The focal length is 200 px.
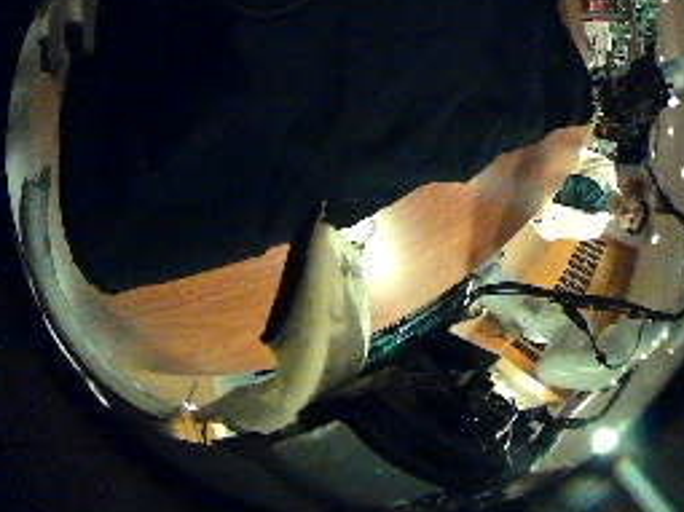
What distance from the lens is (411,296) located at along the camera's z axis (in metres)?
0.23

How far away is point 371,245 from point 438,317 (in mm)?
397

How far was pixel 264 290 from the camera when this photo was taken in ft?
0.47

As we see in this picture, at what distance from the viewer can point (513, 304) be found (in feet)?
1.23

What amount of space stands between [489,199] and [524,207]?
0.15 m

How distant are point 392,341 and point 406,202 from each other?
36.5 centimetres

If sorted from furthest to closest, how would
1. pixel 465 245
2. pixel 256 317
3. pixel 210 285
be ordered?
pixel 465 245 → pixel 256 317 → pixel 210 285

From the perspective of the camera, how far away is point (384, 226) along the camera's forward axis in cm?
14.7

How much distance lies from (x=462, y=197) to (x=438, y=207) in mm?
33

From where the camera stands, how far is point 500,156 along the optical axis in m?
0.15

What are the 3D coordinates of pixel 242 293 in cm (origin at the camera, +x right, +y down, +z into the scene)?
(-6.6, 3.0, 14.0)

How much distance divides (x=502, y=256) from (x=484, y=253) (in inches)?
10.16

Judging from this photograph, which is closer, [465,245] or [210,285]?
[210,285]

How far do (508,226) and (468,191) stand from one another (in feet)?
0.55

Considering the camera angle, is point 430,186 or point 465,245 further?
point 465,245

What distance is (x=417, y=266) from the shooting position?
19.6 centimetres

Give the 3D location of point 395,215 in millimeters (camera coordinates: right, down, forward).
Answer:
(39, -28, 145)

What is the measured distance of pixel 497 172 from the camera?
0.554 ft

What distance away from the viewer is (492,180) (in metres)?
0.17

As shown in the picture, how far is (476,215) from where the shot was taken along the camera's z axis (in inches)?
7.63

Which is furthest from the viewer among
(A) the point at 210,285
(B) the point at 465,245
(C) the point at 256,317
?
(B) the point at 465,245

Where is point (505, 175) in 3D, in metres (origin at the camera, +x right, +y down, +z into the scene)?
(0.191, -0.075, 0.179)
